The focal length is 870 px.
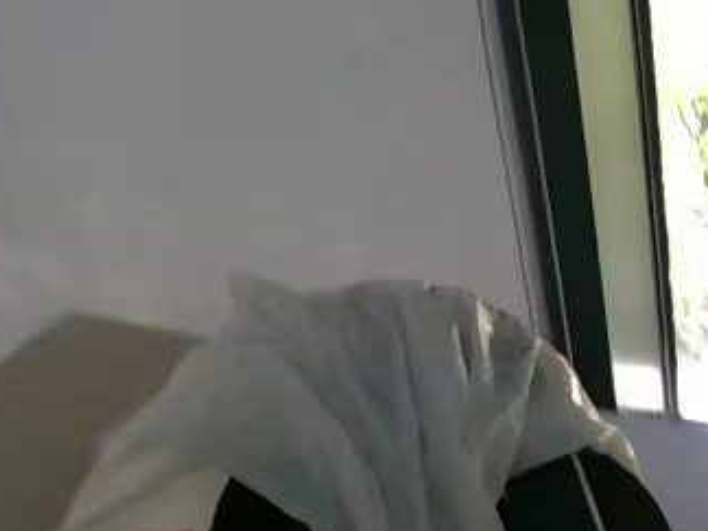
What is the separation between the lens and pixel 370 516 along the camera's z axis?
0.065 m

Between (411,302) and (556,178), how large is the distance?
2.273ft

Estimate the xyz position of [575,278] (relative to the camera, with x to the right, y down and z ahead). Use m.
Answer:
(0.199, 0.012, 0.791)

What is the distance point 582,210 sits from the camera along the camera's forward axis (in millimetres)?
764

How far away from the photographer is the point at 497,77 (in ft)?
2.364

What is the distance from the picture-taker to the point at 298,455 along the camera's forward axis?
0.226 ft

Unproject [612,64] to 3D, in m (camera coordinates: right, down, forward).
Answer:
(0.220, -0.172, 0.742)

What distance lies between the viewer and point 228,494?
0.070 metres

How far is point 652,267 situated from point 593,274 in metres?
0.109

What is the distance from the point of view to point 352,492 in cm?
6.6

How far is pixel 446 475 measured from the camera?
0.223ft

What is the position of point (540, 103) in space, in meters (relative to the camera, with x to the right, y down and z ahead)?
(0.153, -0.134, 0.718)

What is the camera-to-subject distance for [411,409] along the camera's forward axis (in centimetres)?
7.1

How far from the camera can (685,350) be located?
3.030ft
